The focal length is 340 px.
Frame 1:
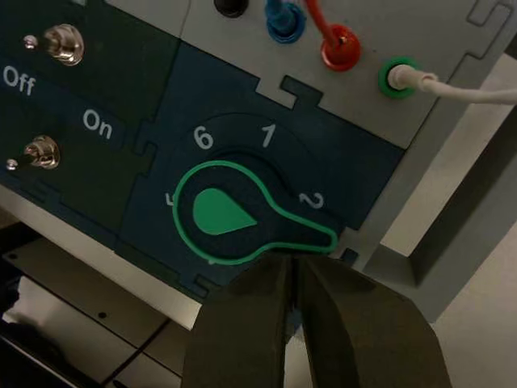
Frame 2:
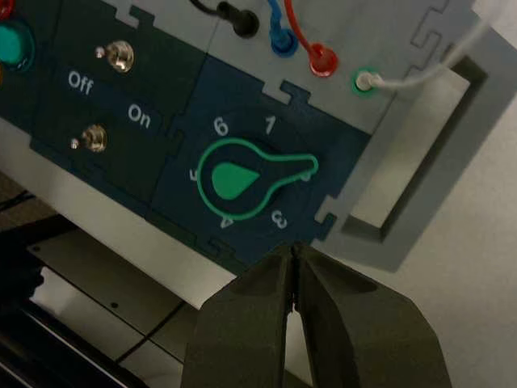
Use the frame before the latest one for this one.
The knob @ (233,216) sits 13.3 cm from the camera.
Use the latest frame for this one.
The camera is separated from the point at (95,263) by 53.2 cm.
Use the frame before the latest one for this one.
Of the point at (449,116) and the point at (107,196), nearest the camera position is the point at (449,116).
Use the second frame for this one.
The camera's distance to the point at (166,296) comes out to 52.6 cm.
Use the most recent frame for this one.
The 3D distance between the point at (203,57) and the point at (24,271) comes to 37.1 cm.
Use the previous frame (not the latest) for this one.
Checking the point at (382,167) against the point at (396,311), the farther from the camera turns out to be the point at (382,167).
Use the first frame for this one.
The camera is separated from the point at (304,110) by 13.6 cm.
